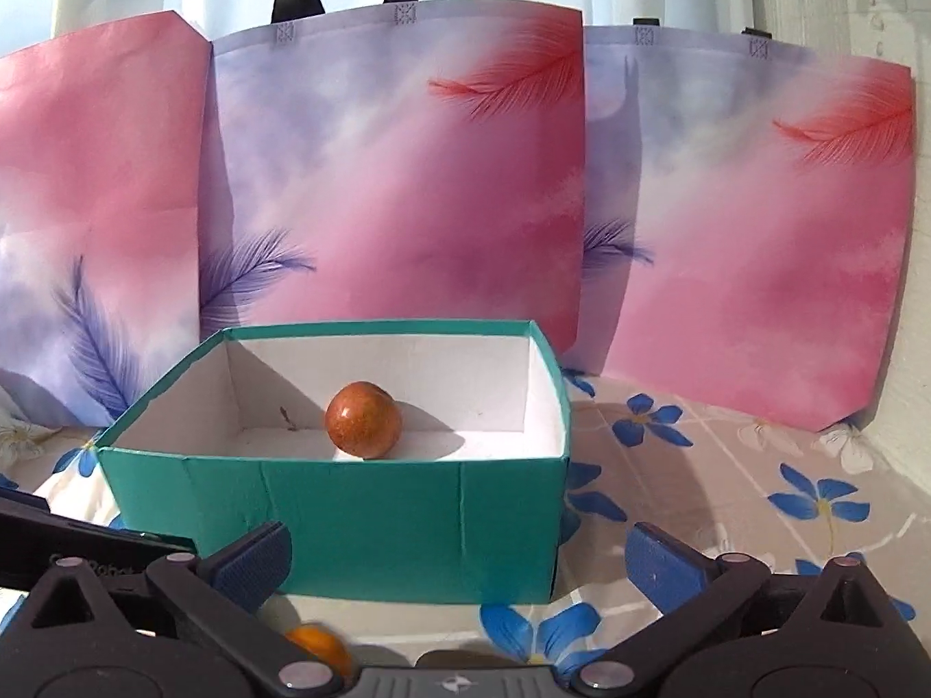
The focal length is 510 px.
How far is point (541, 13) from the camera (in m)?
0.365
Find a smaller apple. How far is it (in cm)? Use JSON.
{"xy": [364, 425], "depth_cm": 41.2}
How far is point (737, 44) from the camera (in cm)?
35.3
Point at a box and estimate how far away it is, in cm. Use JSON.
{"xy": [352, 520], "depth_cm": 26.4}
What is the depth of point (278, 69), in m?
0.391
